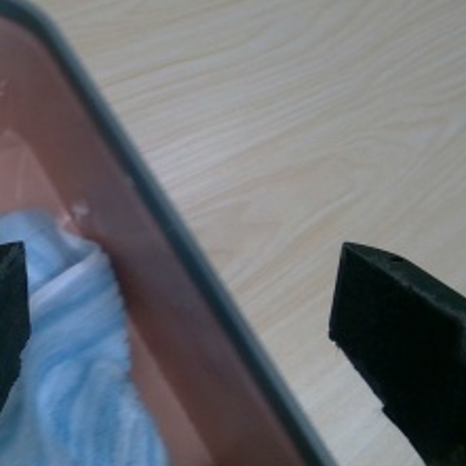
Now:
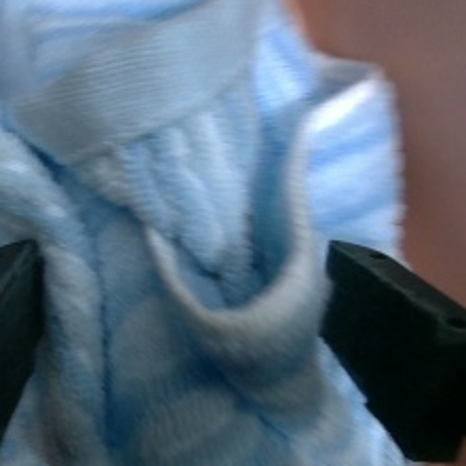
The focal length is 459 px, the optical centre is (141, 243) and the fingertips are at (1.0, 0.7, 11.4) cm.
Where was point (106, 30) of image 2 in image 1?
out of view
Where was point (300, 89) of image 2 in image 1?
[39, 275]
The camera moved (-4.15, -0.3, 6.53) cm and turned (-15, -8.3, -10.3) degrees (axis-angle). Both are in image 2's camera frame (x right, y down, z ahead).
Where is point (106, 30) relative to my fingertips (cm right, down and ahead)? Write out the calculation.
Same point in image 1: out of view, so can't triangulate
Depth by eye ≈ 10.9 cm
Right of the camera = (x - centre x) × depth / focal length = (106 - 141) × 10.9 / 459 = -0.8 cm
Down from the camera = (y - centre y) × depth / focal length = (30 - 243) × 10.9 / 459 = -5.1 cm
Offset = (right, down, depth) - fingertips = (-0.8, -5.1, 10.9) - (1.0, 0.7, 11.4) = (-1.8, -5.8, -0.5) cm
Would the fingertips close on that exact spot? no
